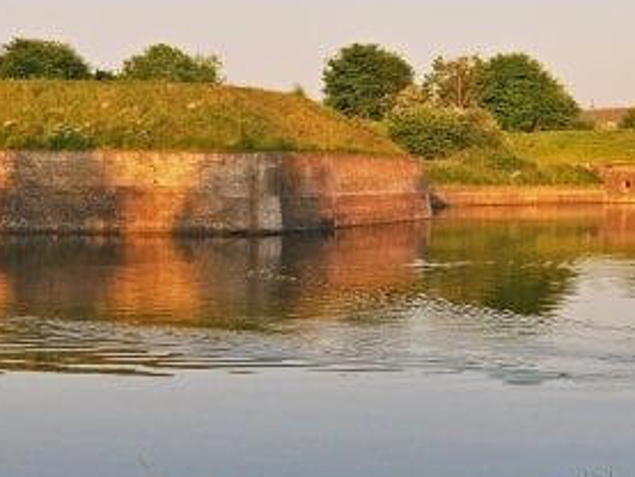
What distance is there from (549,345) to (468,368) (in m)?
2.69

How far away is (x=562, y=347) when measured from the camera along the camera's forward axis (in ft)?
71.0

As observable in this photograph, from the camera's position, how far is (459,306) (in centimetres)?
2746

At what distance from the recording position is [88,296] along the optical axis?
96.6 feet

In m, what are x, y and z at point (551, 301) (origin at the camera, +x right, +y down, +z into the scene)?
(5.07, 1.37, 27.95)

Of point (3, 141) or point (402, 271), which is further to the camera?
point (3, 141)

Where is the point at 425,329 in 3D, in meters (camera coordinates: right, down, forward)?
(1.99, 1.66, 23.97)

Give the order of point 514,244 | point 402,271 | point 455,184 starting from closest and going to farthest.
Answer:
point 402,271 → point 514,244 → point 455,184

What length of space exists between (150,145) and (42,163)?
14.1 ft

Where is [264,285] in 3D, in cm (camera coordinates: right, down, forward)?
(-126, 115, 3226)

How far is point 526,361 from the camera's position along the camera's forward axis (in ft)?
66.6

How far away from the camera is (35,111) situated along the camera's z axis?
187 feet

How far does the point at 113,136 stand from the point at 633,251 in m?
22.6

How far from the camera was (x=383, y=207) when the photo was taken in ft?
206

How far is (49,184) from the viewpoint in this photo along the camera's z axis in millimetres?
53386

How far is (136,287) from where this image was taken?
31503 millimetres

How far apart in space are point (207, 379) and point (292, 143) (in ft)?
124

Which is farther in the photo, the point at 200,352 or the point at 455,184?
the point at 455,184

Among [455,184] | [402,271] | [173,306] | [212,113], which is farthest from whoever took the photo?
[455,184]

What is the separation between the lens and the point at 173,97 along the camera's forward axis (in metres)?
57.9

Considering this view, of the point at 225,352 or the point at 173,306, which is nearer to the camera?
the point at 225,352

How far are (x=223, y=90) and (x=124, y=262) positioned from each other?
21.8 m

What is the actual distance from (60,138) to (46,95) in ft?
16.9
